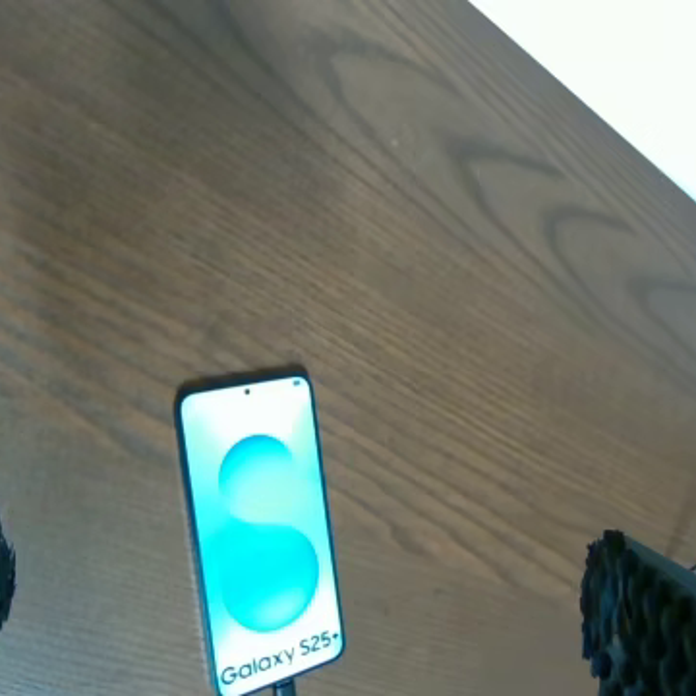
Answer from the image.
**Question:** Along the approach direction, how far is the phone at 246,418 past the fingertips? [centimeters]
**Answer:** 20.3 cm forward.

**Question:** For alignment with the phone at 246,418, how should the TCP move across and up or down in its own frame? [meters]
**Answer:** Go 0.026 m left and 0.102 m down.

